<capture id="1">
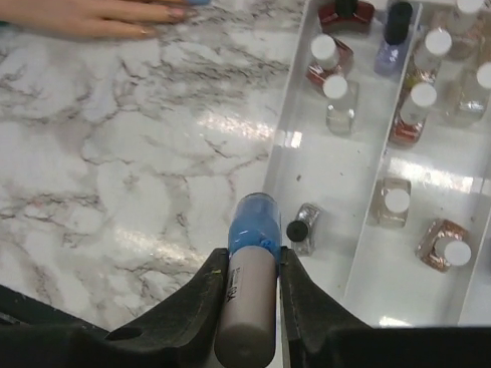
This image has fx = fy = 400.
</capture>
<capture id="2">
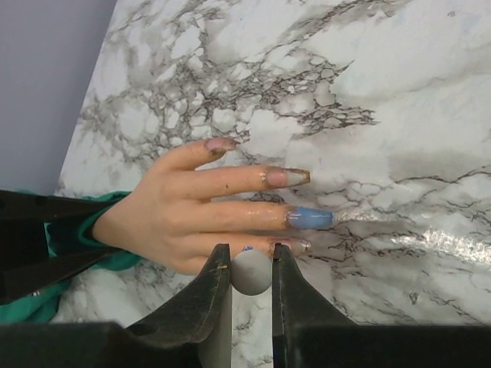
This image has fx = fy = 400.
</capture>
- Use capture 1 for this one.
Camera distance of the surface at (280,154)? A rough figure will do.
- 326 mm, roughly.
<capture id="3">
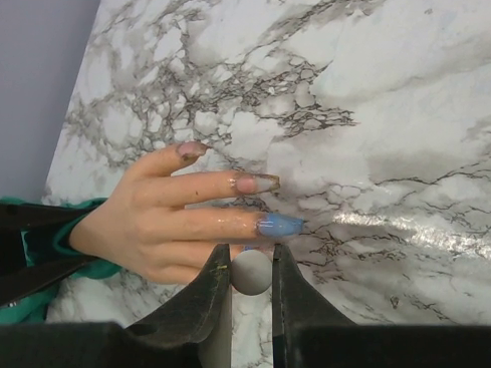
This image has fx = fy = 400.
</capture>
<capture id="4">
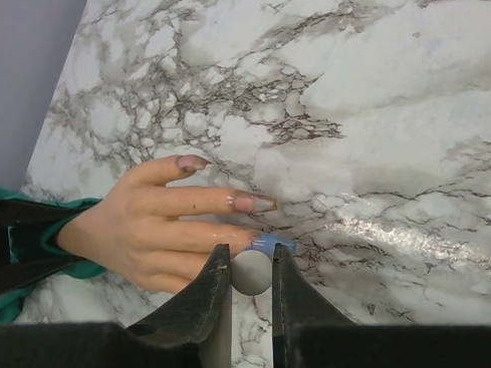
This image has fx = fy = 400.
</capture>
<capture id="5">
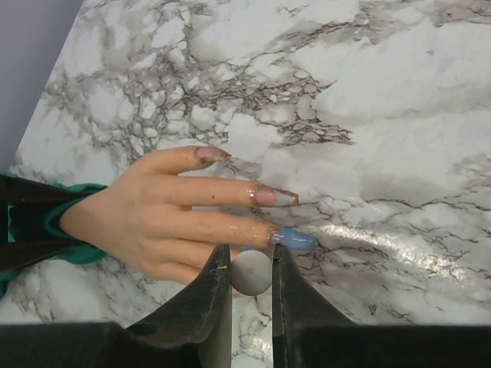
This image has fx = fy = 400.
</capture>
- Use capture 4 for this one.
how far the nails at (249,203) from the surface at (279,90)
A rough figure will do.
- Straight line: 155 mm.
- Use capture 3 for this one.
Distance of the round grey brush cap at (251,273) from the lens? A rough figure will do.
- 135 mm.
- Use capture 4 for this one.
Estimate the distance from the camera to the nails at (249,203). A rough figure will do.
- The depth is 200 mm.
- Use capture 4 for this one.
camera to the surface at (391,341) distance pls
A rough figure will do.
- Estimated at 37 mm.
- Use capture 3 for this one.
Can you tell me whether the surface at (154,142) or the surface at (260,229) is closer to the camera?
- That would be the surface at (260,229).
